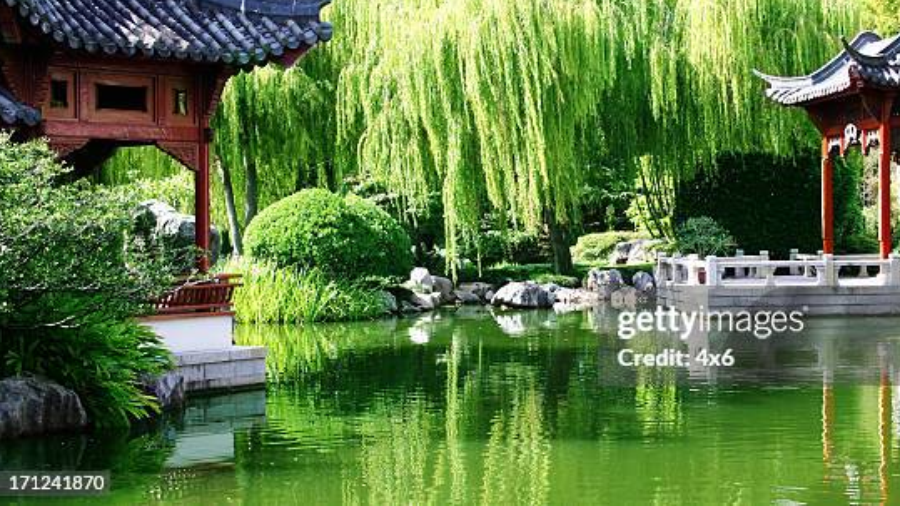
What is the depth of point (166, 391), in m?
11.391
